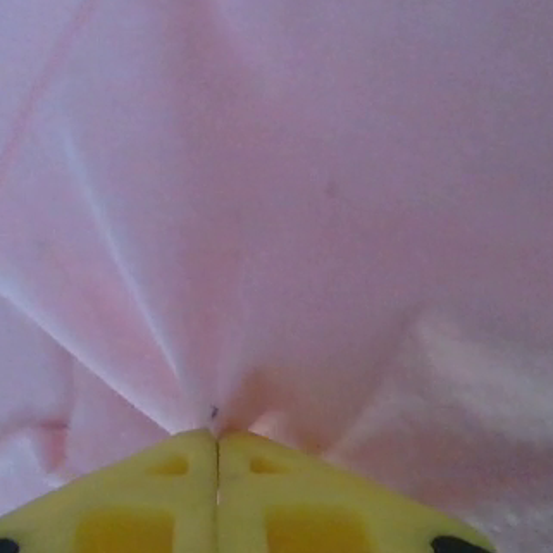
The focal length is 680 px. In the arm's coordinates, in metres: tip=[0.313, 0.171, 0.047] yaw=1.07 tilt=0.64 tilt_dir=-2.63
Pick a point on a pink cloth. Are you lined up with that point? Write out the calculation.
Pink cloth: pixel (93, 124)
Going straight down, the gripper lands at: (291, 409)
Error right in the picture: about -0.041 m
Error up in the picture: about 0.046 m
Picture right, in the arm's axes = (cos(yaw), sin(yaw)) = (cos(1.07), sin(1.07)) = (0.480, 0.877)
Picture up, in the arm's axes = (-sin(yaw), cos(yaw)) = (-0.877, 0.480)
Move = error right * picture right + error up * picture up = -0.041 * (0.480, 0.877) + 0.046 * (-0.877, 0.480) = (-0.060, -0.014) m
Goal = tip + move = (0.313, 0.171) + (-0.060, -0.014) = (0.253, 0.157) m
Distance to move = sqrt((-0.060)^2 + (-0.014)^2) = 0.062 m
Lined up (within 0.02 m)? 0.062 >= 0.02, so no
